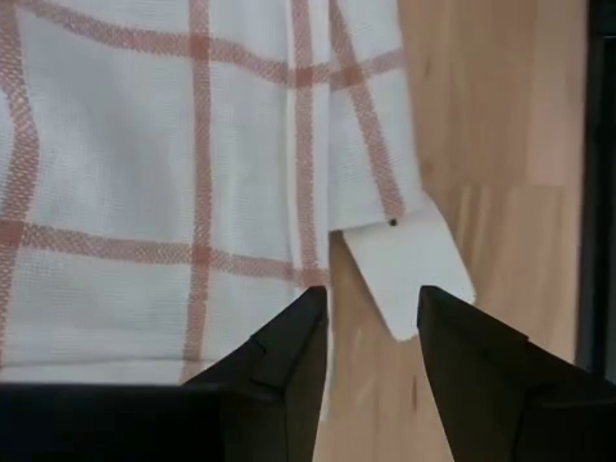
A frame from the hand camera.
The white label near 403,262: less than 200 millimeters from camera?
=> yes
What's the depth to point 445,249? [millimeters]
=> Close to 161 millimeters.
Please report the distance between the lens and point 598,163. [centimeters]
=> Point 598,163 sits about 16.5 centimeters away.
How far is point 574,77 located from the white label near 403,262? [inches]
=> It comes to 4.0 inches.
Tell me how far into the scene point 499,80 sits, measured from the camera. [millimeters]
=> I'd estimate 161 millimeters.
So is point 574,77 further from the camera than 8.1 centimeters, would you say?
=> yes
